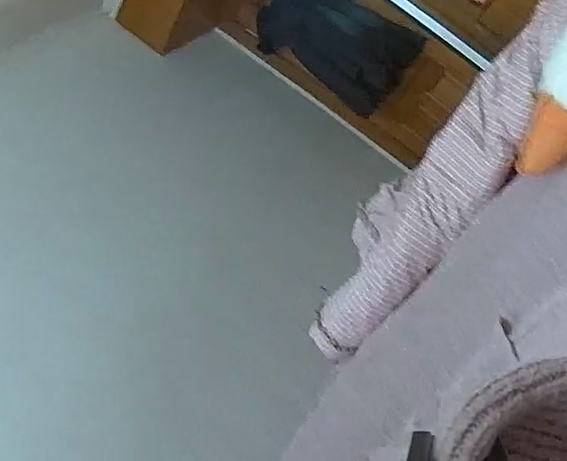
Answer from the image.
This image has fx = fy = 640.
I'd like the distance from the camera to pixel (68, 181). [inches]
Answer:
~112.7 in
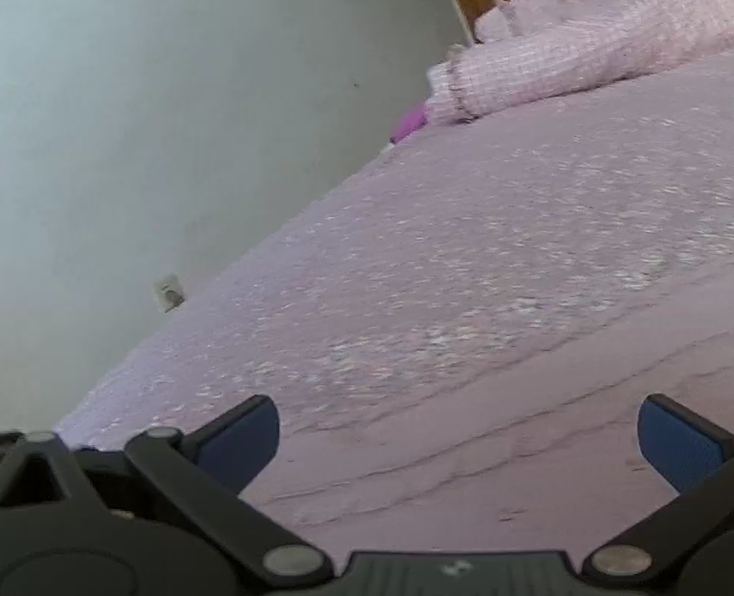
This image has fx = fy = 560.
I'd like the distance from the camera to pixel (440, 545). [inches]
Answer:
~8.2 in
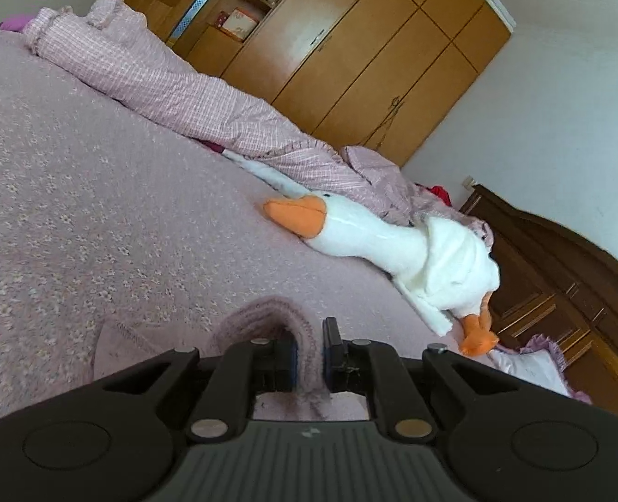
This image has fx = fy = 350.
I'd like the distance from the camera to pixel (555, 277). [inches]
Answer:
~53.7 in
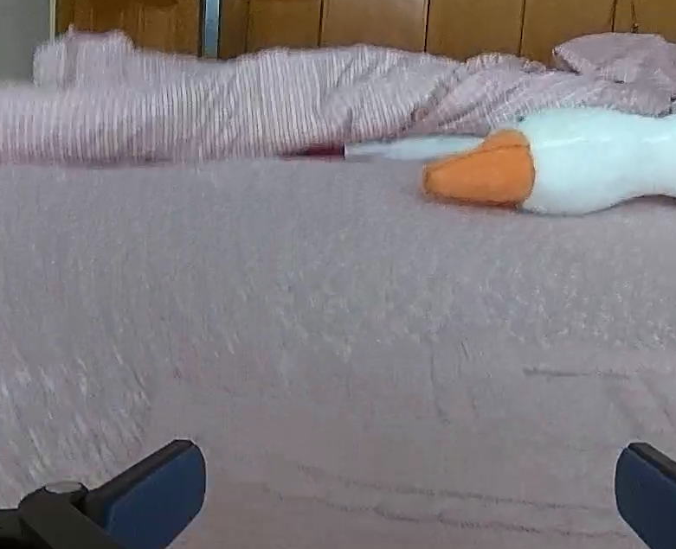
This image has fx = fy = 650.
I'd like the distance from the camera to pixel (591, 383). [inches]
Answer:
~14.3 in
